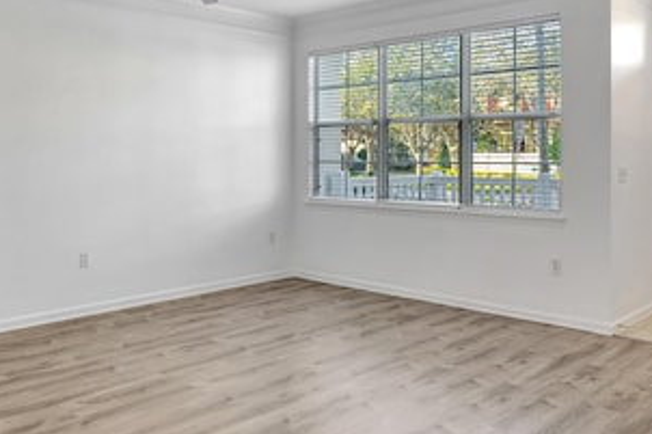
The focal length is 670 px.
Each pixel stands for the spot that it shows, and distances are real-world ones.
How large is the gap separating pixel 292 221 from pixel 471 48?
2740 mm

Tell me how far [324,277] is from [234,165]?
1468 mm

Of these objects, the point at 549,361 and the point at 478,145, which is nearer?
the point at 549,361

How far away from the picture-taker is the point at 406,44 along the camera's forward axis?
20.2 feet

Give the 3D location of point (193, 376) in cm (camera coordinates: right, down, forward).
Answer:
(-77, 92, 422)

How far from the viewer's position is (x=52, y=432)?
3452mm

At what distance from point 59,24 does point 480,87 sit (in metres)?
3.49

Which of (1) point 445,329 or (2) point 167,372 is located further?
(1) point 445,329

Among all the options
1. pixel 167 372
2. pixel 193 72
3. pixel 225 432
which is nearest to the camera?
pixel 225 432

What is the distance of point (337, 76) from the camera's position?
270 inches

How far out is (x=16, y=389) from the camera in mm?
4057

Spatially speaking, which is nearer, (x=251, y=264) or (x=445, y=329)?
(x=445, y=329)

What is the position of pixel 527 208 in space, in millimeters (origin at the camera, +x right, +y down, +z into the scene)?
(1645, -80, 5401)

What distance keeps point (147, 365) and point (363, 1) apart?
372 centimetres

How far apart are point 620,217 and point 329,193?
3036 millimetres

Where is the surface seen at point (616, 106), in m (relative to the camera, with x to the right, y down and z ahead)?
(2.18, -0.82, 4.83)

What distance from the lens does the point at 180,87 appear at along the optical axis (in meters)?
6.18

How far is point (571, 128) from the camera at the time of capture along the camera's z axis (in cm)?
500

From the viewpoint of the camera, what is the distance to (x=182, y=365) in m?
4.42

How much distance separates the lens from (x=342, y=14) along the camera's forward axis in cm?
654

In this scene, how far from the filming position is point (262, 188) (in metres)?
6.98

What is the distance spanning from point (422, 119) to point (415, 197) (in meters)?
0.73

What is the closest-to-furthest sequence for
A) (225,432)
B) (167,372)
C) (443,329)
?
(225,432) → (167,372) → (443,329)
